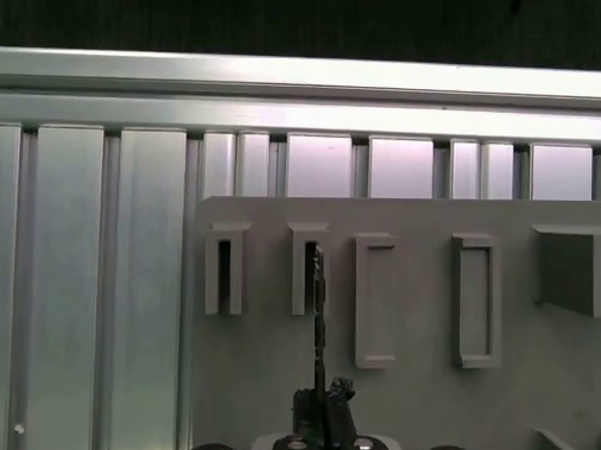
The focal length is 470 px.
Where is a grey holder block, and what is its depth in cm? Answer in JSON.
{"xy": [475, 306], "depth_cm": 21.0}
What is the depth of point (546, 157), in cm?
22.8
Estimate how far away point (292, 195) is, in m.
0.22
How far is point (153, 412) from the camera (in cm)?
22.1
